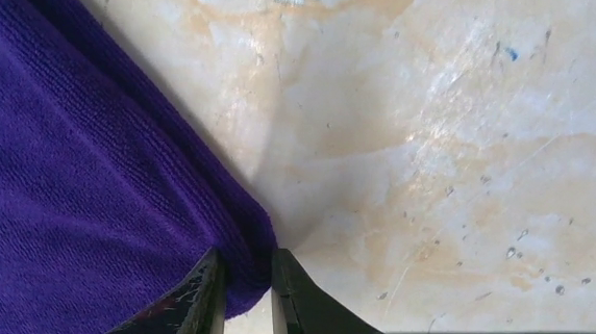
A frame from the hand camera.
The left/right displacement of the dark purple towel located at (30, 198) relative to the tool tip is 0.075 metres left.
